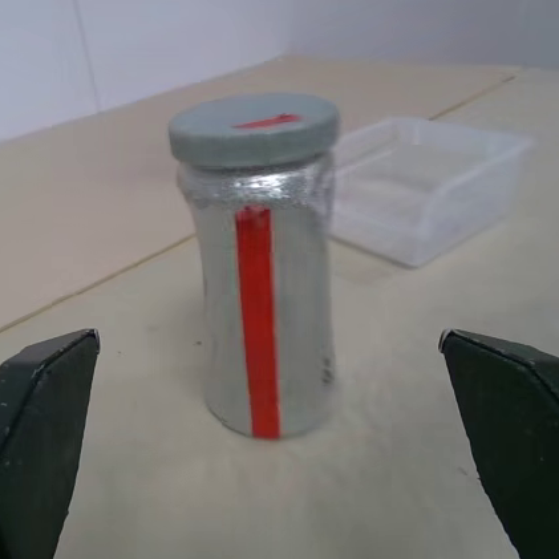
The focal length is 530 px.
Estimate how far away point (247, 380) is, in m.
0.179
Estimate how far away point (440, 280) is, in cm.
26.1
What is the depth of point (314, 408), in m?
0.188
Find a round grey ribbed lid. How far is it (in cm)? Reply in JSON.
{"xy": [272, 129], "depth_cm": 14.1}
